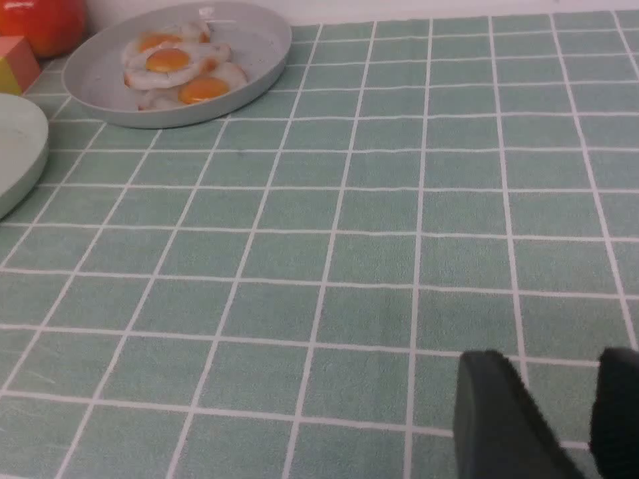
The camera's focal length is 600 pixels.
Tell me how far into the scene the point at (253, 442) sits, measured from the camera. [millimeters]
Answer:
256
distance camera the point at (127, 401)
[millimeters]
Answer:
278
What's the range from the camera to the point at (48, 148), in millimeters?
Answer:
424
Quick one: the point at (436, 398) nearer the lens than the point at (256, 288)?
Answer:
yep
Next: the point at (136, 320) or the point at (297, 120), which is closer to the camera?
Answer:
point at (136, 320)
The point at (256, 288) to the point at (297, 120), how far, in millimeters?
Answer:
169
